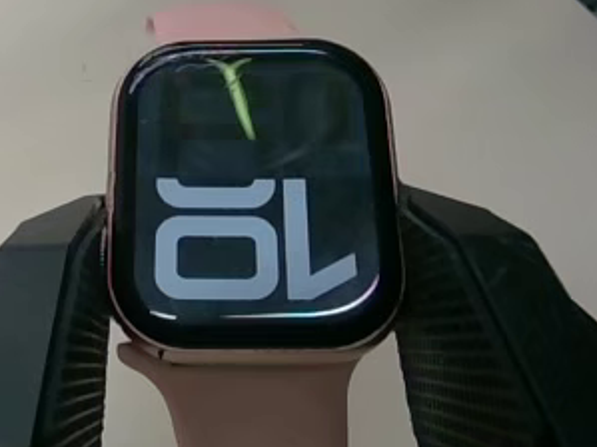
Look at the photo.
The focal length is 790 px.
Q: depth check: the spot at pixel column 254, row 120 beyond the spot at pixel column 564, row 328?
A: Yes
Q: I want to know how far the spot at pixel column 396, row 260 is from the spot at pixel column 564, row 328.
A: ~22 millimetres
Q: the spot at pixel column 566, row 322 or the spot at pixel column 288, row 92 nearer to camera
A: The spot at pixel column 566, row 322
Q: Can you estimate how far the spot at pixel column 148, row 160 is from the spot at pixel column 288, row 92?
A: ~19 millimetres
